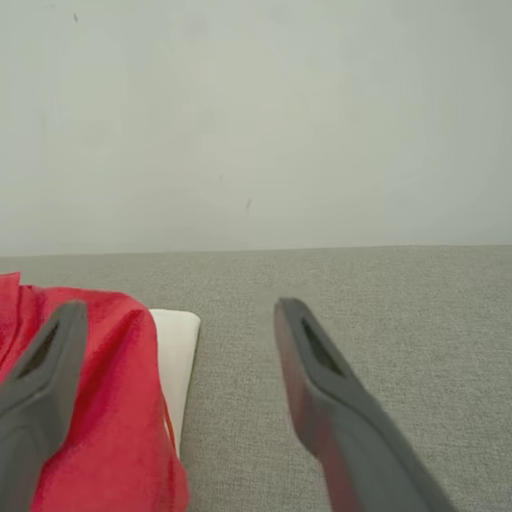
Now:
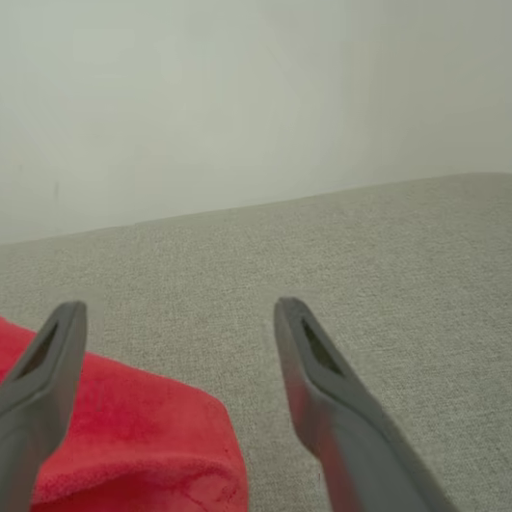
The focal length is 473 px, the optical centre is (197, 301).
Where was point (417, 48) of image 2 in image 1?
out of view
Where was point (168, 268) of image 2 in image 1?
[389, 299]
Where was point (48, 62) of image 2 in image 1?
[271, 89]
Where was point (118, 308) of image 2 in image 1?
[344, 330]
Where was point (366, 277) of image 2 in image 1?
out of view
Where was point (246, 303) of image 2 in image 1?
[482, 347]
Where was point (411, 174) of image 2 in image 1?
out of view
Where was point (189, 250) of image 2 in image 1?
[408, 284]
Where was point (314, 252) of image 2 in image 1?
out of view
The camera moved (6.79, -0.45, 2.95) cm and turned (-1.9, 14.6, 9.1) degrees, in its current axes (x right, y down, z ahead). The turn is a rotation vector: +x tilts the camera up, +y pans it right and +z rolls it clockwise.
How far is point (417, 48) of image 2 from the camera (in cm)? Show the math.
Same point in image 1: out of view, so can't triangulate
Depth ~ 51.9 cm
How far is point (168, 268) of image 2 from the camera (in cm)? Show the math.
Same point in image 1: (389, 299)
Lens distortion: small
Without the rotation = (389, 299) rotated by (1.9, -14.6, -9.1) degrees = (256, 265)
Parallax in x = 256 - 168 = 88 px
Pixels from centre = 256 - 197 = 59 px
Depth = (focal length * move right - pixels from centre * move ahead) / parallax = (473 * 6.79 - 59 * 2.95) / 88 = (3211.67 - 174.05) / 88 = 3037.62 / 88 = 34.5 cm
